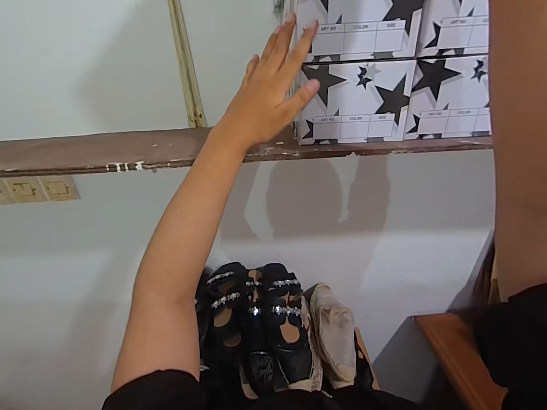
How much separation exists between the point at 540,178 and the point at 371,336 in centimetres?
96.2

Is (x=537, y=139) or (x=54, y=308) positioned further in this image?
(x=54, y=308)

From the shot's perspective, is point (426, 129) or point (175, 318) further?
point (426, 129)

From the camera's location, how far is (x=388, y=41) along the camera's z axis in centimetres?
30.4

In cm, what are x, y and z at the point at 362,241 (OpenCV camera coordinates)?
(28.3, 11.6, 80.3)

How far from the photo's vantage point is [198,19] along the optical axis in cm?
52.0

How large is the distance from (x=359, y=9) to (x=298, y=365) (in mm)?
666

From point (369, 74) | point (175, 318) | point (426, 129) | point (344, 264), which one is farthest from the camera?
point (344, 264)

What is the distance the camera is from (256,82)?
0.301m

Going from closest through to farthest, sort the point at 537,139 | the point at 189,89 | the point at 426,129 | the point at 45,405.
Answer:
the point at 537,139 < the point at 426,129 < the point at 189,89 < the point at 45,405

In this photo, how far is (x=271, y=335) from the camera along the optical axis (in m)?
0.637

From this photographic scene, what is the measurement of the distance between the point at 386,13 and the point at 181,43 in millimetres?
420

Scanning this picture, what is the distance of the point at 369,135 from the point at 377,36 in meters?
0.117

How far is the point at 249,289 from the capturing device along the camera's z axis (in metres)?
0.713

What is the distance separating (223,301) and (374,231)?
487 millimetres

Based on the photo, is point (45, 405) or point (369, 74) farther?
point (45, 405)

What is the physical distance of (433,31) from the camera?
0.296 meters

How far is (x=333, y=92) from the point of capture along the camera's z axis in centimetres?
33.0

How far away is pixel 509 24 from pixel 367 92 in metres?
0.165

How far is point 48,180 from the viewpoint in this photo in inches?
26.60

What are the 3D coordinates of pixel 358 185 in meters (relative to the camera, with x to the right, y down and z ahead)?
(0.242, -0.055, 0.714)

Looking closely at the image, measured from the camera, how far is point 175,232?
10.88 inches

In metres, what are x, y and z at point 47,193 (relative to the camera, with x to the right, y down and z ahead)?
(-0.617, -0.031, 0.687)
